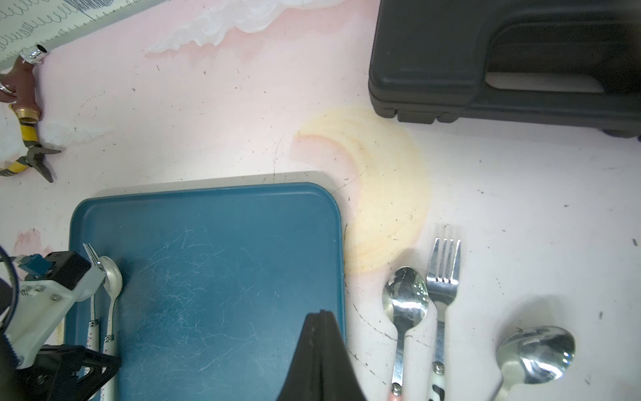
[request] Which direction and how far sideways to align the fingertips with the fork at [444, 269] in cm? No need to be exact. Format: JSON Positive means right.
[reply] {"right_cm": 10}
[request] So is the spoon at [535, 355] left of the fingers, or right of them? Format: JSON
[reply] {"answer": "right"}
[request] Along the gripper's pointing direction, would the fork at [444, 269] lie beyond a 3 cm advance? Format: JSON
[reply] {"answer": true}
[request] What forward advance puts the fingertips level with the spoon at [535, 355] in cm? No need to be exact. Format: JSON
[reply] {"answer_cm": 3}
